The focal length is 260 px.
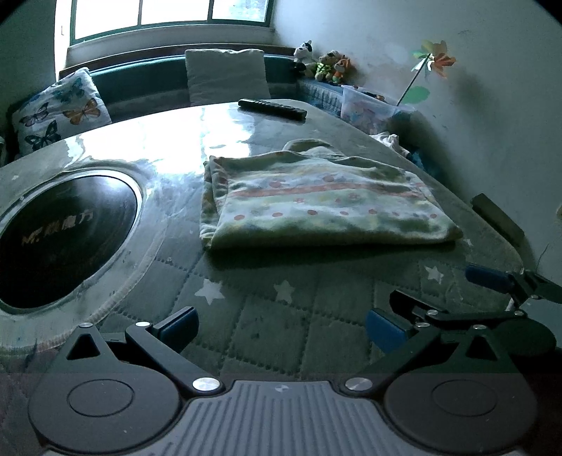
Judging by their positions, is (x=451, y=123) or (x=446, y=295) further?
(x=451, y=123)

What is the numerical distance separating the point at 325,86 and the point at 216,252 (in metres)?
1.899

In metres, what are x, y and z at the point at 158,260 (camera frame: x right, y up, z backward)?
(-0.115, -0.014, -0.217)

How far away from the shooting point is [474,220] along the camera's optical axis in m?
0.370

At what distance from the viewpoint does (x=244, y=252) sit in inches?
9.43

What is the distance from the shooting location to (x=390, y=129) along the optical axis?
134.7 cm

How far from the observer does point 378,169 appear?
370 mm

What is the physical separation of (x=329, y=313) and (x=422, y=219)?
0.627ft

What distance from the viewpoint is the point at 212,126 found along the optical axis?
0.440 meters

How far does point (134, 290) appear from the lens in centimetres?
19.1

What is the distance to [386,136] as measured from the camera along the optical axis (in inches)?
52.28

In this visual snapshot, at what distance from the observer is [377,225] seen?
26.6 cm

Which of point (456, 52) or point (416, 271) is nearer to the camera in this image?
point (416, 271)

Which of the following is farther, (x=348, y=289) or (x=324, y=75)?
(x=324, y=75)

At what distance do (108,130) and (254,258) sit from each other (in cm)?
45.5

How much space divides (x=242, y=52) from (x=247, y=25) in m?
1.074

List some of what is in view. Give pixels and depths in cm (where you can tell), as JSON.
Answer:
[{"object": "remote control", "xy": [272, 109], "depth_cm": 54.2}, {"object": "butterfly pillow", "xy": [60, 111]}, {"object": "pale green garment", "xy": [316, 200], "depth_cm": 28.0}, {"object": "round black hob", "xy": [67, 242], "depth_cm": 20.9}, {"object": "quilted star-pattern table cover", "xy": [267, 316], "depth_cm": 19.8}, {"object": "plastic box", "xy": [369, 109], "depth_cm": 137.3}]

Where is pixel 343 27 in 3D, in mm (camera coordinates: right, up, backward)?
(462, 1719, -1482)
